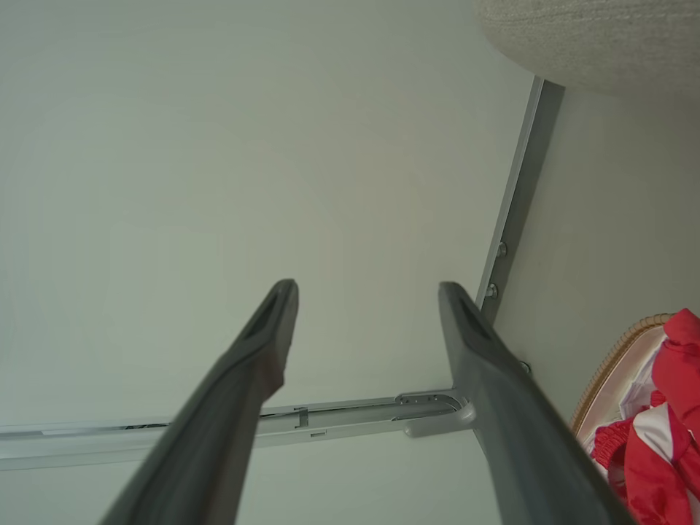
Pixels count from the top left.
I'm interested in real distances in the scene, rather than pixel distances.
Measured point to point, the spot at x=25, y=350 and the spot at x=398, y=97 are 87 centimetres apart.
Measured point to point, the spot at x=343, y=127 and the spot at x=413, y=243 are 27 centimetres apart.
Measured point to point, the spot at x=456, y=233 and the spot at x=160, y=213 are 56 centimetres apart.
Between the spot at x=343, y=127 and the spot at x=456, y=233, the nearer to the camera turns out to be the spot at x=343, y=127.
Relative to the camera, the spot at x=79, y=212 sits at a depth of 59 centimetres.
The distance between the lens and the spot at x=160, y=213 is 62 centimetres.
